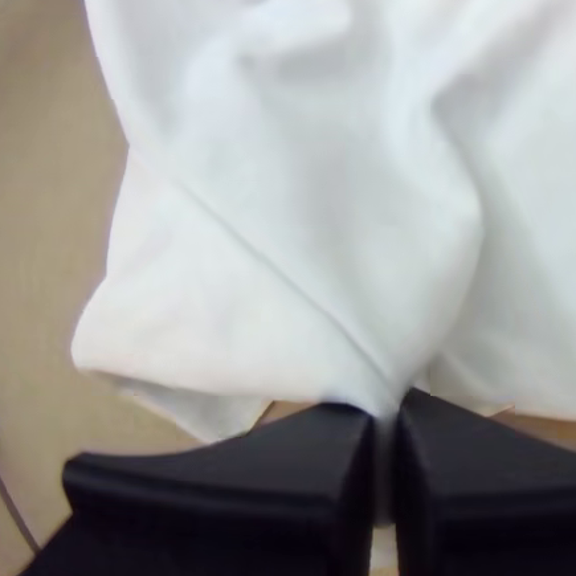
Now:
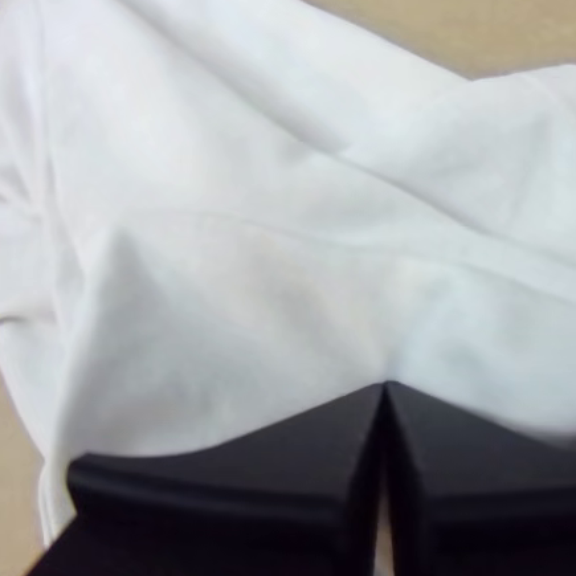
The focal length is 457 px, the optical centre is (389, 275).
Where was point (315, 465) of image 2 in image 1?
on the gripper
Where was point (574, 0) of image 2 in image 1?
out of view
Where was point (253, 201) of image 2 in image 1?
out of view
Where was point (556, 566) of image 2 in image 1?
on the gripper
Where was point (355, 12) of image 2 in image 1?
out of view
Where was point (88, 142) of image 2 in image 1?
out of view
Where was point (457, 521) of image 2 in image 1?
on the gripper
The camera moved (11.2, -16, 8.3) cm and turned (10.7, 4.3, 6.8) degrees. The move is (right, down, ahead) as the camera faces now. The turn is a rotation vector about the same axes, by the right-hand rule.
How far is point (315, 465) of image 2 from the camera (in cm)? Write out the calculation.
In image 1: it moves with the camera, so can't triangulate
Estimated depth: about 5.4 cm
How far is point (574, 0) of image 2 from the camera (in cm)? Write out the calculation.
In image 1: out of view, so can't triangulate
Estimated depth: about 14.4 cm
